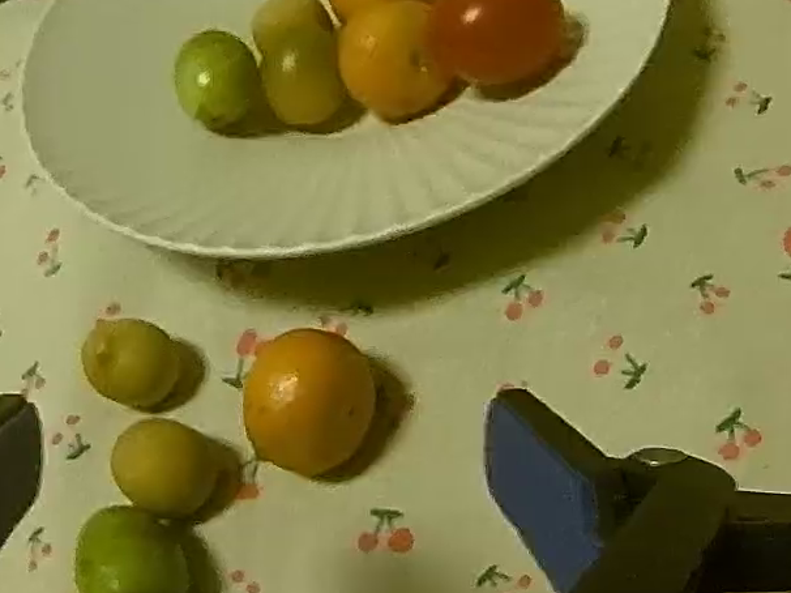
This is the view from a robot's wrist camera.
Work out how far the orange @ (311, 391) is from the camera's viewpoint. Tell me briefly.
From the lens, the orange @ (311, 391) is about 8.7 in away.
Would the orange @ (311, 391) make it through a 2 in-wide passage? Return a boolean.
True
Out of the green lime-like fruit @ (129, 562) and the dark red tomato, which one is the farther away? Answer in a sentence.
Checking the green lime-like fruit @ (129, 562) against the dark red tomato, the farther from the camera turns out to be the dark red tomato.
